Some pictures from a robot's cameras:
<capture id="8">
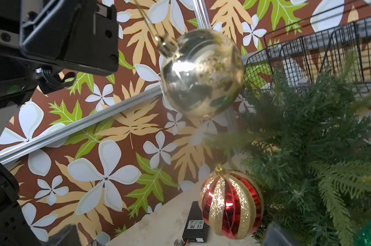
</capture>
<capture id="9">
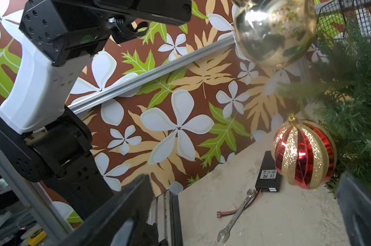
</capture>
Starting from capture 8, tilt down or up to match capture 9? down
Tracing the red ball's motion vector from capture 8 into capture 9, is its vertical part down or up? up
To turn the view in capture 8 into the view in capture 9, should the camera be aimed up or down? down
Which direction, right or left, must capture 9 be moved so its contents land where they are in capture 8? left
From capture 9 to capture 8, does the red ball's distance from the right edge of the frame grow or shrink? grow
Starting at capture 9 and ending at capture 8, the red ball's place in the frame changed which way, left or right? left
